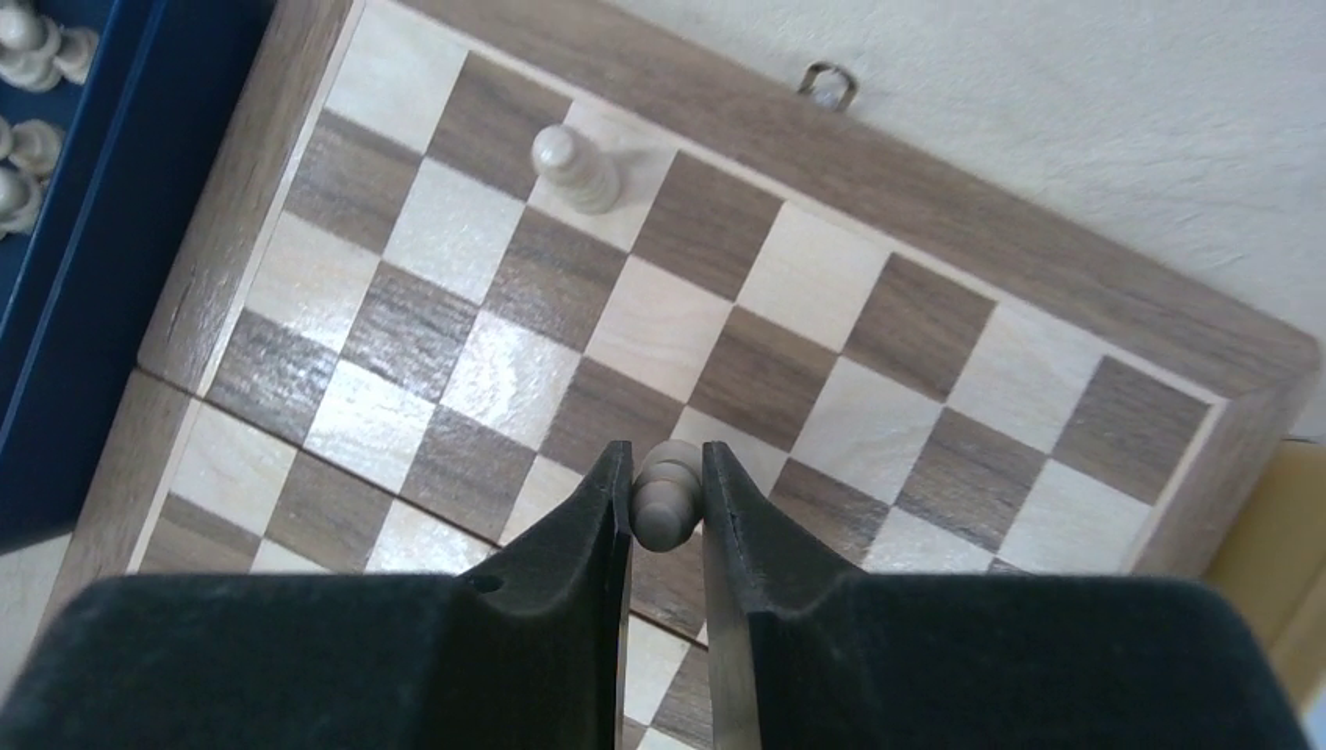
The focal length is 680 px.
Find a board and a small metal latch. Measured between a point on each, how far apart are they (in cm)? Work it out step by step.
Board: at (444, 332), depth ≈ 18.5 cm
Small metal latch: at (831, 92), depth ≈ 18.3 cm
Gap in the image plane ≈ 12.3 cm
Depth gap = 18.5 − 18.3 = 0.2 cm
Distance = √(gap in the image plane² + depth gap²) = √(12.3² + 0.2²) = 12.3 cm
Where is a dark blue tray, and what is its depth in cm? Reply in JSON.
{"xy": [144, 117], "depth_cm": 16.3}
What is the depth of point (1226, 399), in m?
0.174
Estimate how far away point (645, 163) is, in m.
0.177
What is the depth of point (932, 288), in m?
0.176
